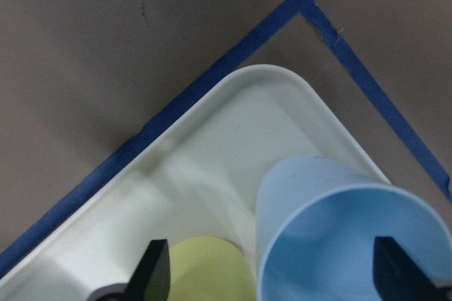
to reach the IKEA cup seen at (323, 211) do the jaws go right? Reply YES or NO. YES
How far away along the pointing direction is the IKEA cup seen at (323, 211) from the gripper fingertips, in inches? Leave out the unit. 2.0
